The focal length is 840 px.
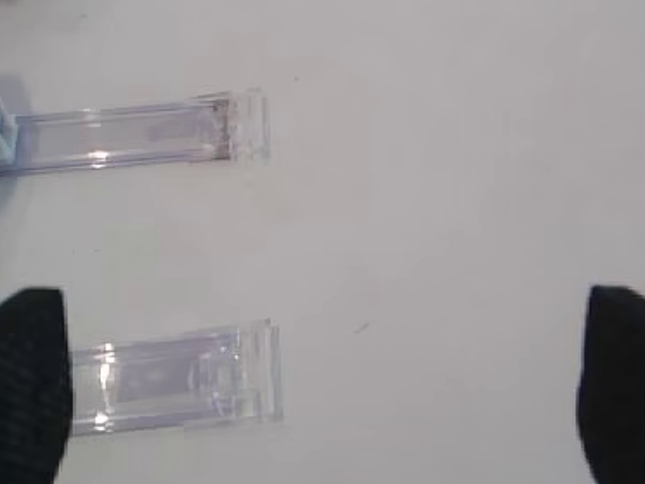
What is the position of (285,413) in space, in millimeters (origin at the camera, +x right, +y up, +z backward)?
(-13, -60, -303)

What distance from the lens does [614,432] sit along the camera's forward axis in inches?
4.44

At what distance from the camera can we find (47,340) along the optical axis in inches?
4.46

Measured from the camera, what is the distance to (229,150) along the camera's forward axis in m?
0.364

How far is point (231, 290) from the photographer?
1.077ft

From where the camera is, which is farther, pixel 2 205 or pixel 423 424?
pixel 2 205

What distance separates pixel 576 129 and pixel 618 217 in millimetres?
47

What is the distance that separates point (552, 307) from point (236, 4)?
0.213 meters

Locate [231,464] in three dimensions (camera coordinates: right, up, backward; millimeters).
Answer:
(-31, -75, -295)

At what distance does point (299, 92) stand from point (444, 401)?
156 mm

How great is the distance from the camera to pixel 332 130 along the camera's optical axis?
370 mm

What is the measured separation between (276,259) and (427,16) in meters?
0.157

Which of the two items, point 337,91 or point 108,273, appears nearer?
point 108,273

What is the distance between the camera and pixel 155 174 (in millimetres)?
356

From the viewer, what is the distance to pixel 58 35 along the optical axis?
0.401 m

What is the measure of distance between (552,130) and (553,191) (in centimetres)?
3.3

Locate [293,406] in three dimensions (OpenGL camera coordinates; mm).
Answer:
(-10, -58, -304)

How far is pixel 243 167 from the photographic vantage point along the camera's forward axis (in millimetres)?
359

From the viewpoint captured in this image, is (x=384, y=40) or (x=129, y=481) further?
(x=384, y=40)

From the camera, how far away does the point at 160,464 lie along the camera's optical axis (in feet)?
0.967

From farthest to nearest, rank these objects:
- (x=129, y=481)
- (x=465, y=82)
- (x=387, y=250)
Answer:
1. (x=465, y=82)
2. (x=387, y=250)
3. (x=129, y=481)

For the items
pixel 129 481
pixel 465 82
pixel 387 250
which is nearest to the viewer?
pixel 129 481
